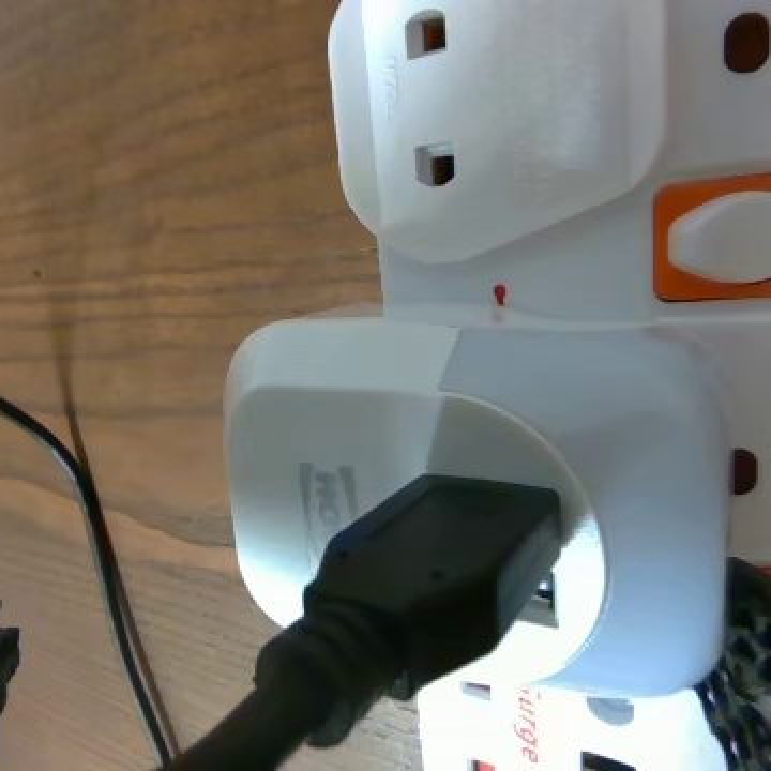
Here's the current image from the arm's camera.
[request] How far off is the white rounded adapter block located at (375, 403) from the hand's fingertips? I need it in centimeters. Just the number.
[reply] 3.5
